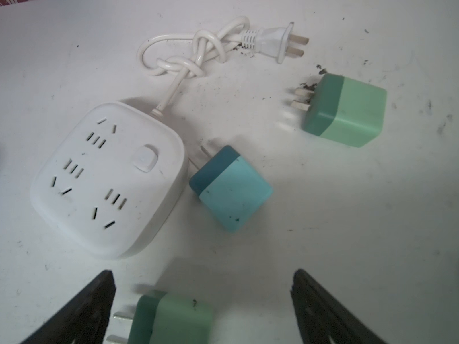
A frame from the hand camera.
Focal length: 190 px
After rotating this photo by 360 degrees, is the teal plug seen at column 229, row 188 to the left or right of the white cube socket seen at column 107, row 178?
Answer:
right
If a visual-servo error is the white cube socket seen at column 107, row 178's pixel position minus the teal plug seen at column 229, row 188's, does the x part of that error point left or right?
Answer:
left
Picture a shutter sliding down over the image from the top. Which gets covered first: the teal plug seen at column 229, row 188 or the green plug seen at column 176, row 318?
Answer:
the teal plug
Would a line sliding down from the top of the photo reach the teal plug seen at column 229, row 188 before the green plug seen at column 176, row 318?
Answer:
yes
